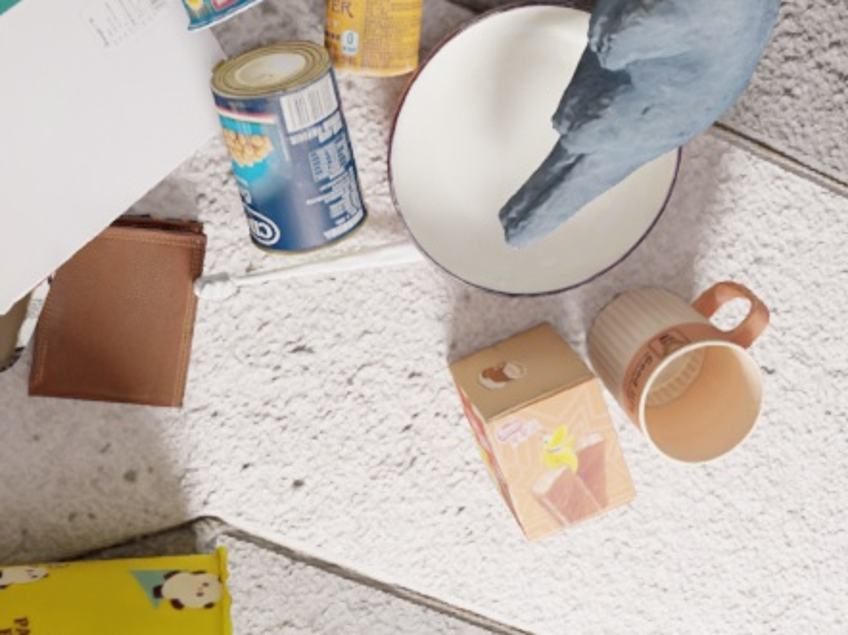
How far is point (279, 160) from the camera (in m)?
1.020
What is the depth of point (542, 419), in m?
1.099
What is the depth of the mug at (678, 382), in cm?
113.4
